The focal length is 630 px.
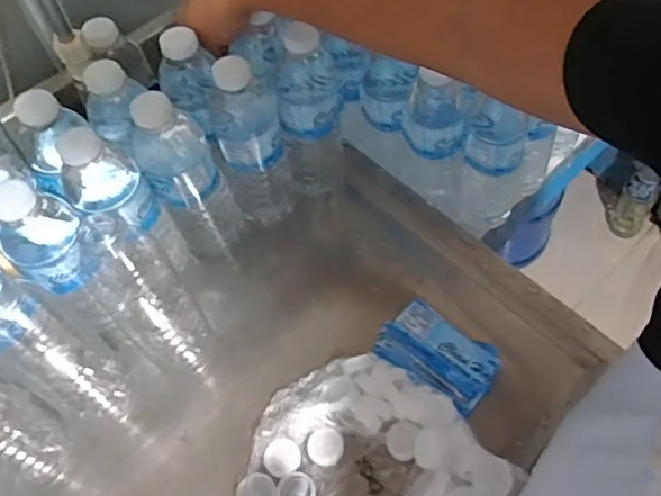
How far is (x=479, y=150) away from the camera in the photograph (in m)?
0.60

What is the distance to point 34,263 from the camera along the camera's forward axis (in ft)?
1.71

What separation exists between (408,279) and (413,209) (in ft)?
0.25

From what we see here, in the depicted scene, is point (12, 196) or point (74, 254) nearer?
point (12, 196)

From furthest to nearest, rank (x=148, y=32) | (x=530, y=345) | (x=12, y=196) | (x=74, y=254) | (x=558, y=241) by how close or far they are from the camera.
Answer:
(x=558, y=241) > (x=148, y=32) > (x=530, y=345) > (x=74, y=254) > (x=12, y=196)

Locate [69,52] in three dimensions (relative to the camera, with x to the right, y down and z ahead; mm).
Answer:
(-229, -174, 570)

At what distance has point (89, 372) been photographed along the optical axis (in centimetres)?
59.5

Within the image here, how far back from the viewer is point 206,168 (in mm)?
567

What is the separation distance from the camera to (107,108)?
0.56 metres

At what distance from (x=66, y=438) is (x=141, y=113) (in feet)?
0.97

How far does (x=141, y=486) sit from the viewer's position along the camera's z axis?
593mm

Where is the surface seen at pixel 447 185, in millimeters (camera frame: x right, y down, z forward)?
(139, -74, 732)

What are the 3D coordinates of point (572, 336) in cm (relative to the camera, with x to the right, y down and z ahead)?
(22.9, 8.3, 58.8)

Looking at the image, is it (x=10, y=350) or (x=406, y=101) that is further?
(x=406, y=101)

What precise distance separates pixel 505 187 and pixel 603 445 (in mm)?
446

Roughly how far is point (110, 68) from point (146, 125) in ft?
0.24

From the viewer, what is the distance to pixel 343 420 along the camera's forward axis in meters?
0.56

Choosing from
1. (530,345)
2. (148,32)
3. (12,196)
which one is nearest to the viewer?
(12,196)

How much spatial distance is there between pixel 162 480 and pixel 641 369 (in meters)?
0.43

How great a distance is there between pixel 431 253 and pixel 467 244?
0.04 m

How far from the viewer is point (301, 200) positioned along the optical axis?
0.69m

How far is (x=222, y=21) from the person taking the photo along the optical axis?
0.55 meters

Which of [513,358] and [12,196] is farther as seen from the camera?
[513,358]
